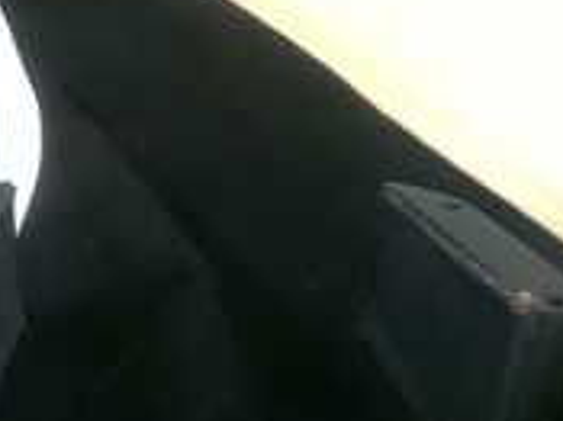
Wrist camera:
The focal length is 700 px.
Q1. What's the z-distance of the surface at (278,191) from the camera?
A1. About 176 millimetres

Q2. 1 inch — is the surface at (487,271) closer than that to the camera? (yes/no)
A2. No

